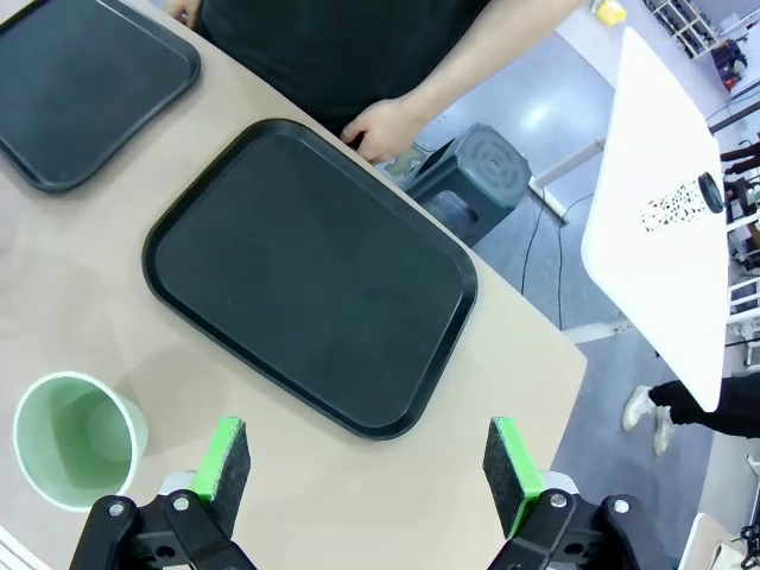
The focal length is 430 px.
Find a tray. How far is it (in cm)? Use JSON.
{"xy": [289, 254], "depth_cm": 45.0}
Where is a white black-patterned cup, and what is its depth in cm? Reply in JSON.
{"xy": [697, 198], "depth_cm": 62.4}
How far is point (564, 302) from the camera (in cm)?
178.4
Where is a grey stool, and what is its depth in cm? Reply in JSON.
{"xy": [479, 166], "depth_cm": 121.9}
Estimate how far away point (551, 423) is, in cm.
54.5
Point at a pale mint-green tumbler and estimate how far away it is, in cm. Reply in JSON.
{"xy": [80, 436], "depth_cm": 29.8}
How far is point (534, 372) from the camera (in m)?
0.552
